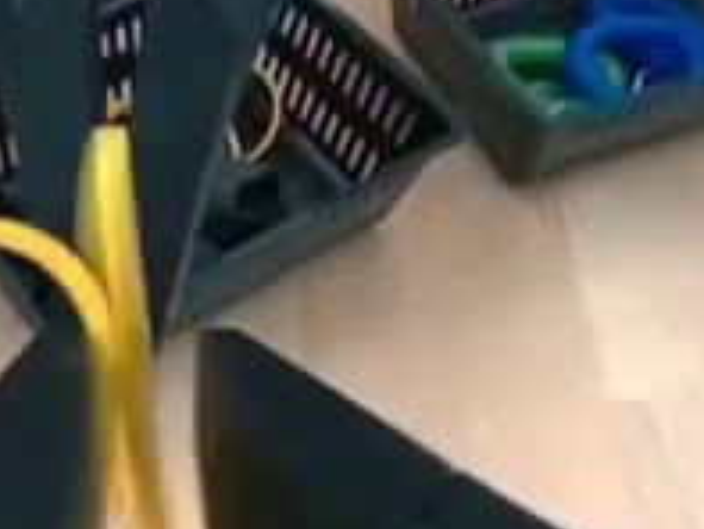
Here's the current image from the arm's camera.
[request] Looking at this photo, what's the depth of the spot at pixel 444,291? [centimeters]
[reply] 41.3
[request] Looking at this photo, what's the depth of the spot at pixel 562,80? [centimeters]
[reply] 46.6
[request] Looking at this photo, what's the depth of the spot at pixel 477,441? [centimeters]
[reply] 38.3
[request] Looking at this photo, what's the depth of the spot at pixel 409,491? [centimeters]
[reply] 7.7
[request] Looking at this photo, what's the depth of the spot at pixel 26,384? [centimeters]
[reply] 8.7
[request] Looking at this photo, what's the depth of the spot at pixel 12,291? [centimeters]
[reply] 33.5
